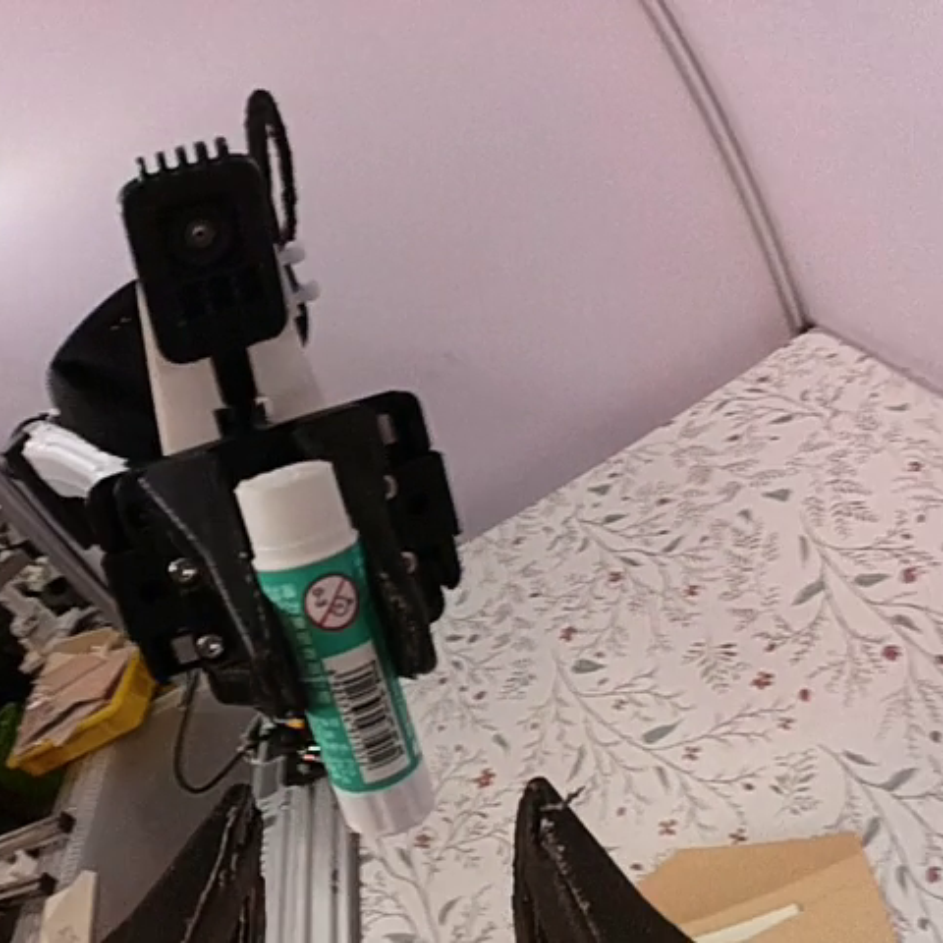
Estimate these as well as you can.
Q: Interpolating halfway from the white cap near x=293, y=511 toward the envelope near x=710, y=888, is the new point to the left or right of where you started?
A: right
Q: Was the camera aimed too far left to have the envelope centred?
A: yes
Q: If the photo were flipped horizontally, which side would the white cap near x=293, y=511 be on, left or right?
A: right
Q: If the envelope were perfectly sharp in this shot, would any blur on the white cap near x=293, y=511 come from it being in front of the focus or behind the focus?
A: in front of the focus
